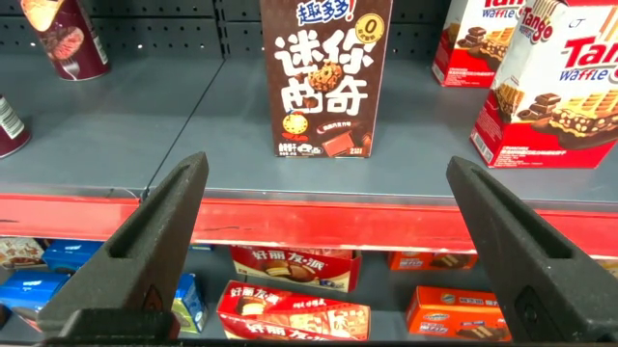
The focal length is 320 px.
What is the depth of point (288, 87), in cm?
22.6
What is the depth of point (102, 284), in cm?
6.5
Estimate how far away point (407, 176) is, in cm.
24.9
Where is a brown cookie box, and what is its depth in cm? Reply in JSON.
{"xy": [323, 78], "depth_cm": 21.9}
